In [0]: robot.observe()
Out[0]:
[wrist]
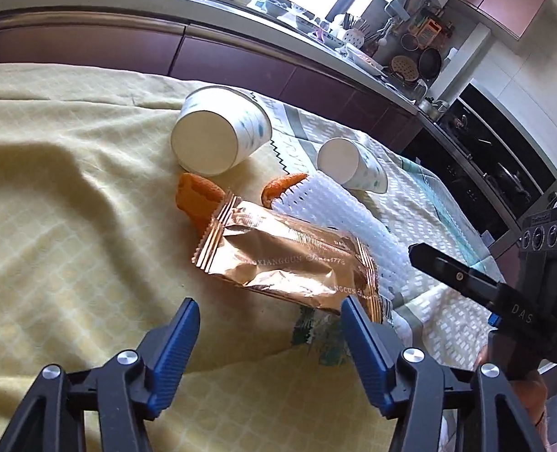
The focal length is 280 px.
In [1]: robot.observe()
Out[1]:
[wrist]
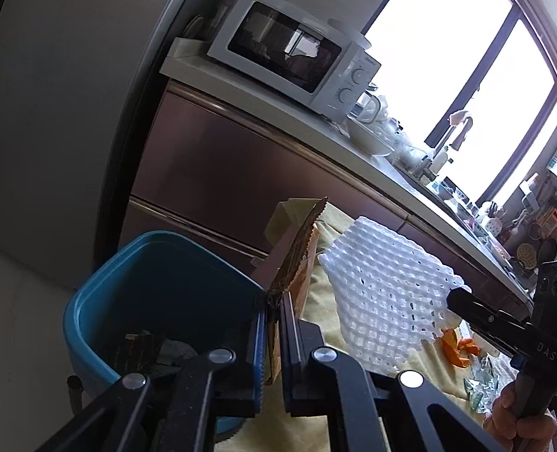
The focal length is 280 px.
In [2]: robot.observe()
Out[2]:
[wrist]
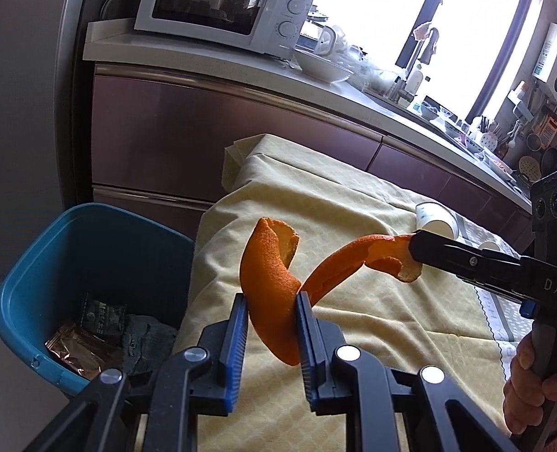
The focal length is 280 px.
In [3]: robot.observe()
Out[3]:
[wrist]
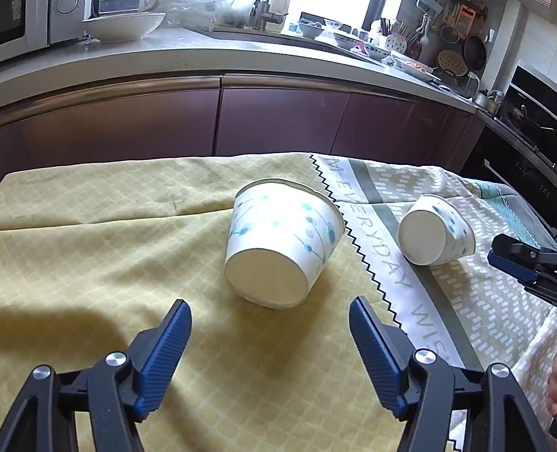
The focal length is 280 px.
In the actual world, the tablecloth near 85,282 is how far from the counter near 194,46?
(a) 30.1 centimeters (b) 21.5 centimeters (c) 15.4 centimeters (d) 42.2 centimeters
d
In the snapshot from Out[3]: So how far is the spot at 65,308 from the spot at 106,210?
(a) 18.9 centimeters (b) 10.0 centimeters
b
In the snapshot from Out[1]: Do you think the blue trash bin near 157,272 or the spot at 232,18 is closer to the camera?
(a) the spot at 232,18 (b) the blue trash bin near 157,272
b
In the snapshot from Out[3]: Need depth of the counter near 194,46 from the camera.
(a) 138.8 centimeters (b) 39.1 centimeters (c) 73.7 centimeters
b
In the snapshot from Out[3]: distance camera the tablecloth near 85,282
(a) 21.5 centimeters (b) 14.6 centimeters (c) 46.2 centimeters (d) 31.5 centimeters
b
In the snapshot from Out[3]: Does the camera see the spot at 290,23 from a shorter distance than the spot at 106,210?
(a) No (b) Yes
a
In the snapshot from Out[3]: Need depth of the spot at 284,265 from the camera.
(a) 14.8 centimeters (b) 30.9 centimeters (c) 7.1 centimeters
a
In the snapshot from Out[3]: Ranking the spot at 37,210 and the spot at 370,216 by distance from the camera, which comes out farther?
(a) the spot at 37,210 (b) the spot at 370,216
b
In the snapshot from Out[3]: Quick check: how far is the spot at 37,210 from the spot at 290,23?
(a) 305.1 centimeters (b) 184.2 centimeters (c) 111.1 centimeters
c
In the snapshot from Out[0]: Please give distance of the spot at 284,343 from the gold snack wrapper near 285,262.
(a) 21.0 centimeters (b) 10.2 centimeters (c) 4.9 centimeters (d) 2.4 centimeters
c
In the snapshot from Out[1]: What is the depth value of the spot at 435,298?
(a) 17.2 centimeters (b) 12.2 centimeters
a
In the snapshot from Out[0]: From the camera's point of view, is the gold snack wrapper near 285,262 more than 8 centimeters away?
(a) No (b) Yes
b
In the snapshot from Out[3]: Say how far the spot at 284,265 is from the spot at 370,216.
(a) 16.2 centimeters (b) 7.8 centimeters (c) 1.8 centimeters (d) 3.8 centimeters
a
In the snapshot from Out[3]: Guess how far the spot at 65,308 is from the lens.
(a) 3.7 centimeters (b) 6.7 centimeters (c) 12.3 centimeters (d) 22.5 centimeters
c
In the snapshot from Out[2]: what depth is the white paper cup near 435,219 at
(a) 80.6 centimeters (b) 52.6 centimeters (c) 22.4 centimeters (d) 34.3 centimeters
d
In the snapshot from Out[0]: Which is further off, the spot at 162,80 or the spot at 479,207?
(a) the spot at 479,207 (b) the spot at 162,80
a
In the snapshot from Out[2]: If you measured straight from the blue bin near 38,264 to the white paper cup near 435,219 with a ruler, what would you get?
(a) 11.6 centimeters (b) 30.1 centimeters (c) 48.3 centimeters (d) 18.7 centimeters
c
